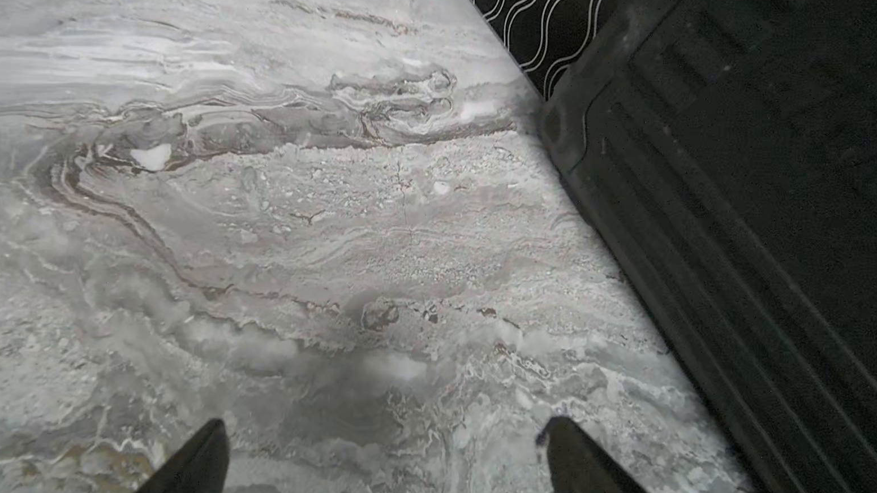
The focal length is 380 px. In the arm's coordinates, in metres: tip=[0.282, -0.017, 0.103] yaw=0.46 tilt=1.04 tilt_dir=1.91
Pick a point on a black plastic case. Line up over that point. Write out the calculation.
Black plastic case: pixel (805, 186)
Where the gripper would land: (353, 460)
Error right in the image ≈ 0.161 m
Error up in the image ≈ 0.086 m
Image right, in the arm's axes = (cos(yaw), sin(yaw)) = (cos(0.46), sin(0.46)) = (0.896, 0.444)
Image up, in the arm's axes = (-sin(yaw), cos(yaw)) = (-0.444, 0.896)
Move = error right × image right + error up × image up = 0.161 × (0.896, 0.444) + 0.086 × (-0.444, 0.896) = (0.106, 0.149) m
New position = tip + move = (0.282, -0.017) + (0.106, 0.149) = (0.388, 0.132) m
Length of the move = √(0.106² + 0.149²) = 0.183 m
Already lined up (within 0.02 m)? 0.183 ≥ 0.02, so no
